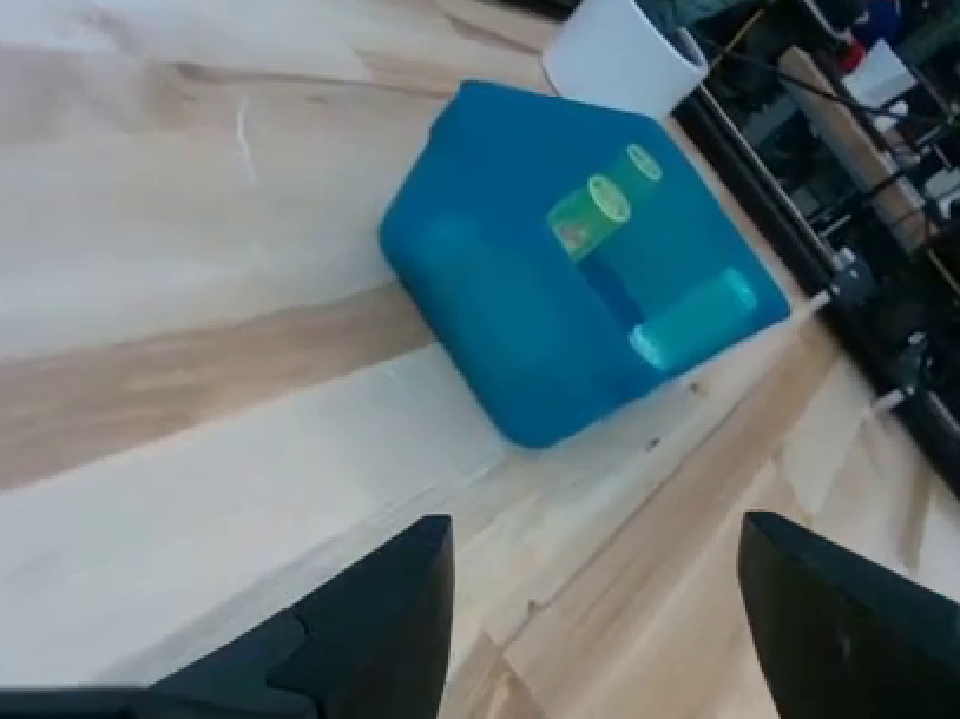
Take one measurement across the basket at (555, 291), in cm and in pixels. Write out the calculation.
True size ≈ 12.1 cm
Edges: (460, 85), (656, 385)
Size in the image = √((656 − 460)² + (385 − 85)²) = 358 px
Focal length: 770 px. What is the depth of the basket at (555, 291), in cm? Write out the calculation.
Distance from the camera = focal length × true size ÷ size in the image = 770 × 12.1 ÷ 358 = 26.0 cm
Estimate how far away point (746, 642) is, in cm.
32.4
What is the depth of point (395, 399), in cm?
25.6
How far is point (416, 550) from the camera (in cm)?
9.2
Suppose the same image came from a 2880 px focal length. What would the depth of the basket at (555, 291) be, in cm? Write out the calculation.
Distance from the camera = focal length × true size ÷ size in the image = 2880 × 12.1 ÷ 358 = 97.3 cm
